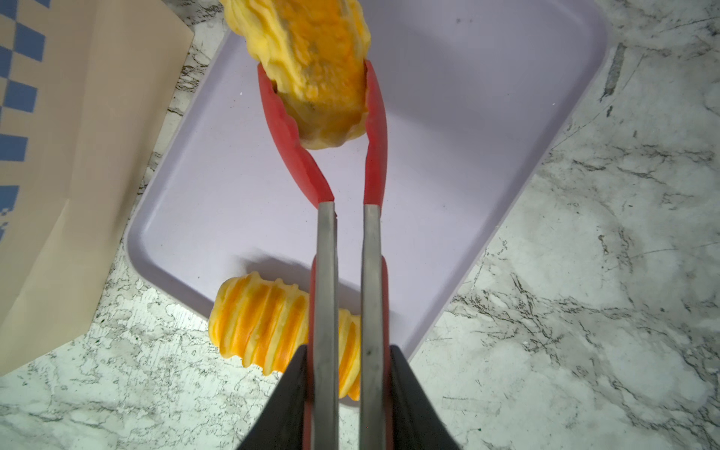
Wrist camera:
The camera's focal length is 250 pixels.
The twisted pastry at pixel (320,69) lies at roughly 11.9cm from the camera.
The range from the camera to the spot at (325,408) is 7.6cm.
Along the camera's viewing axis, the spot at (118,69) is 16.4cm out.
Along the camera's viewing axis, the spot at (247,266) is 23.1cm out.
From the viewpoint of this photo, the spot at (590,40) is 21.2cm away.
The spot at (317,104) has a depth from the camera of 12.2cm.
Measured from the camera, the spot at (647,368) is 24.3cm away.
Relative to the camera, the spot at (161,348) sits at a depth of 24.2cm.
